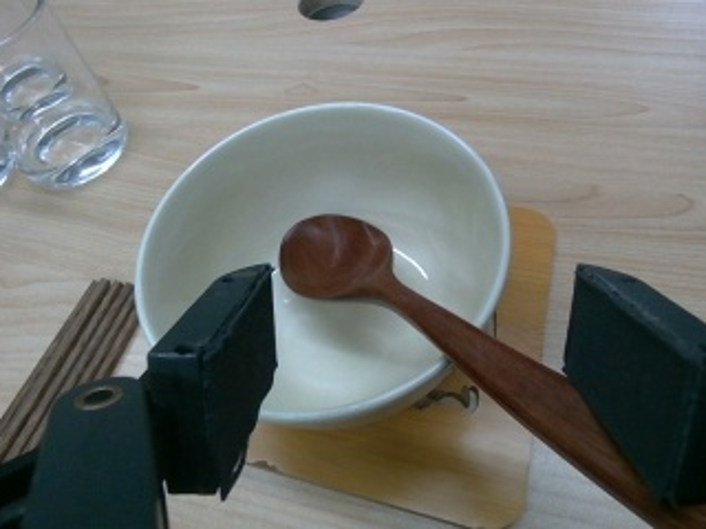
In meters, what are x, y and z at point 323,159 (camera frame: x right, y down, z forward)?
(-0.012, -0.043, 0.198)

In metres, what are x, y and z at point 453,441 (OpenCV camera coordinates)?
(0.038, 0.066, 0.177)

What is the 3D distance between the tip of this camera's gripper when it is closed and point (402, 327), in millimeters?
98

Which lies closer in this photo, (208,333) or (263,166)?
(208,333)

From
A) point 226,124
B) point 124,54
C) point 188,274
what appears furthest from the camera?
point 124,54

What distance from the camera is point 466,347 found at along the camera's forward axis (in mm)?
104

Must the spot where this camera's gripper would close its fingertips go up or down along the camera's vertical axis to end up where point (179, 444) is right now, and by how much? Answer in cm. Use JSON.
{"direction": "down", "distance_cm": 2.0}

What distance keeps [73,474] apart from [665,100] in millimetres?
301

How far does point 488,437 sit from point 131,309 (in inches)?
6.78

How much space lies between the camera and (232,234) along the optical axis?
0.639 feet

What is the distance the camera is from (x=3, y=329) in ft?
0.80

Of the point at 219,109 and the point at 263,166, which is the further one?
the point at 219,109

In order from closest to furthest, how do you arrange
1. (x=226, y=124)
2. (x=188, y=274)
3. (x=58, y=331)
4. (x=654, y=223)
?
(x=188, y=274) → (x=654, y=223) → (x=58, y=331) → (x=226, y=124)

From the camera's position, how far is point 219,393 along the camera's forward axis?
0.242 ft

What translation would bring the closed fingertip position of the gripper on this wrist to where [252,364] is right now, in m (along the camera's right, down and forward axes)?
(-0.033, 0.012, -0.024)

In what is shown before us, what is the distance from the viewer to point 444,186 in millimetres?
178

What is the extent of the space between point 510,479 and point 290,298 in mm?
119

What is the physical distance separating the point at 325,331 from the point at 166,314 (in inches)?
2.92

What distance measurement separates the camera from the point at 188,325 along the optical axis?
78mm

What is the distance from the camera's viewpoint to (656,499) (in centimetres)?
6.7

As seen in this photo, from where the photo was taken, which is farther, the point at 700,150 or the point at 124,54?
the point at 124,54

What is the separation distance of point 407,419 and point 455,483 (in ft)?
0.09

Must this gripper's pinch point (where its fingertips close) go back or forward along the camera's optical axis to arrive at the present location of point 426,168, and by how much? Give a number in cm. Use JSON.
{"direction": "forward", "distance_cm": 7.0}

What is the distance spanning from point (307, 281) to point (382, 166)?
0.181ft

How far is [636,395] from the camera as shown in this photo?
0.240 feet

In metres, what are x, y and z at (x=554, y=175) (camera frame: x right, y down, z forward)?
(0.102, -0.045, 0.236)

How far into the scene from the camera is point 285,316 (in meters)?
0.22
